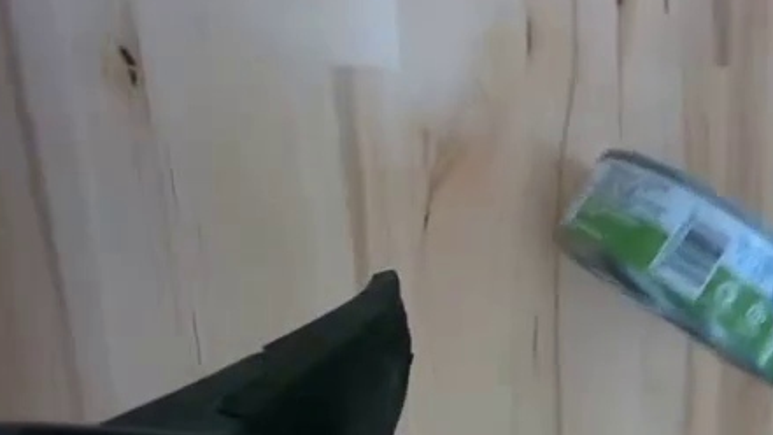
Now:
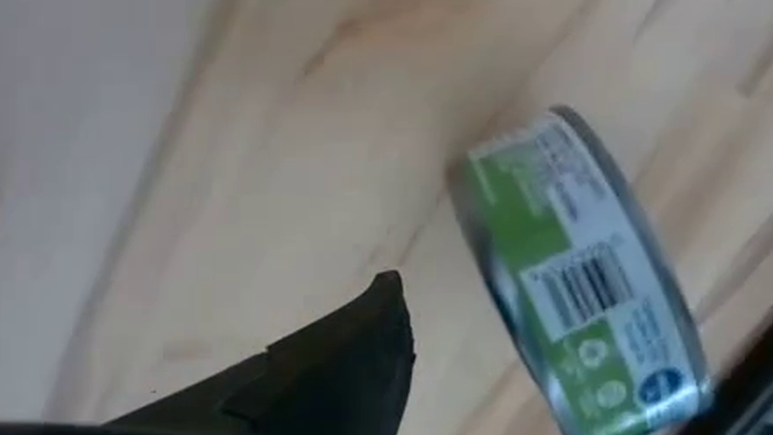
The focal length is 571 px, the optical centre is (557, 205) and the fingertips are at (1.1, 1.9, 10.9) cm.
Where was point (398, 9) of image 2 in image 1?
[457, 157]
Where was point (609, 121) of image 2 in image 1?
[642, 141]
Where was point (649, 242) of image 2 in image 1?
[719, 201]
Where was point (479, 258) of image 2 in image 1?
[613, 275]
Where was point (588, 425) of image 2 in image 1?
[752, 344]
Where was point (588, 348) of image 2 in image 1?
[722, 290]
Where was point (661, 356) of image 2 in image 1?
out of view
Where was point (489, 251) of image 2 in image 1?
[618, 267]
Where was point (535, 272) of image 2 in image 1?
[657, 260]
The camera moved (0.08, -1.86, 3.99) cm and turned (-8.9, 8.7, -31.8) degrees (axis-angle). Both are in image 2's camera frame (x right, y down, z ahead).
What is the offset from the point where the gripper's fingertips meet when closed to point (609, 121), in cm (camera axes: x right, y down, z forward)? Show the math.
Match in image 1: (642, 141)
Lens distortion: small
Without the rotation = (642, 141) rotated by (8.9, -8.7, 31.8) degrees = (605, 87)
Shift in y = 87 - 121 = -34 px
Pixels from centre = 87 - 205 = -118 px
Depth = (focal length * move down - pixels from centre * move ahead) / shift = (571 * (-1.86) - (-118) * 3.99) / (-34) = (-1062.06 - (-470.82)) / (-34) = -591.24 / (-34) = 17.4 cm
Right of the camera = (x - centre x) * depth / focal length = (609 - 557) * 17.4 / 571 = 1.6 cm
Down from the camera = (y - centre y) * depth / focal length = (121 - 205) * 17.4 / 571 = -2.6 cm
Offset = (right, down, depth) - fingertips = (1.6, -2.6, 17.4) - (1.1, 1.9, 10.9) = (0.5, -4.5, 6.5) cm
If I closed now, would that point be between the fingertips? no
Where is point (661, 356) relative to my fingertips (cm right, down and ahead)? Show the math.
Match in image 1: out of view, so can't triangulate
Depth: about 10.7 cm
Right of the camera = (x - centre x) * depth / focal length = (661 - 557) * 10.7 / 571 = 1.9 cm
Down from the camera = (y - centre y) * depth / focal length = (356 - 205) * 10.7 / 571 = 2.8 cm
Offset = (right, down, depth) - fingertips = (1.9, 2.8, 10.7) - (1.1, 1.9, 10.9) = (0.8, 0.9, -0.2) cm
If I closed now, would that point be between the fingertips? yes
